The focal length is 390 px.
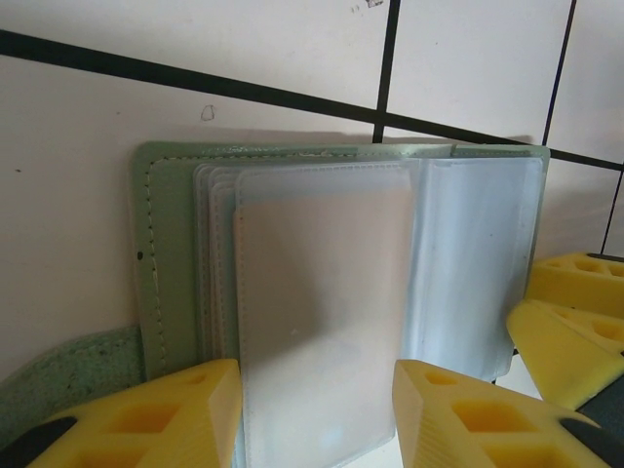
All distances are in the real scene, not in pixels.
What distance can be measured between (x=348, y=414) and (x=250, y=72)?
10.2cm

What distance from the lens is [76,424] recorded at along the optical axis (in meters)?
0.06

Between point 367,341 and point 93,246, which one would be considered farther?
point 367,341

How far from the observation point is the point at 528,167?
148mm

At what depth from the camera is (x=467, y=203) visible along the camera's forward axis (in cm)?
13.2

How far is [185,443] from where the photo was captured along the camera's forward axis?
0.200 feet

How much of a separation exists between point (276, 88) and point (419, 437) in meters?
0.08

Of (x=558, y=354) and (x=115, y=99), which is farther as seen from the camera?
(x=558, y=354)

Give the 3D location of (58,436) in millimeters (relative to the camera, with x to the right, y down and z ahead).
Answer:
(-40, 32, 60)

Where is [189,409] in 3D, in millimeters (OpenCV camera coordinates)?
(-21, 31, 68)

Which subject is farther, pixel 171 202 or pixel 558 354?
pixel 558 354

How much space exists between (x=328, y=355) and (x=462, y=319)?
0.212 ft

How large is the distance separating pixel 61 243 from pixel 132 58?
3.9 cm

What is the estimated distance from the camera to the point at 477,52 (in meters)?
0.13

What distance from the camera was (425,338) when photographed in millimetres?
136

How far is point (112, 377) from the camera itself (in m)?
0.09

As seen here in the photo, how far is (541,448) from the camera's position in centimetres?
5.8

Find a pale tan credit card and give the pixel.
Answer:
[322,293]
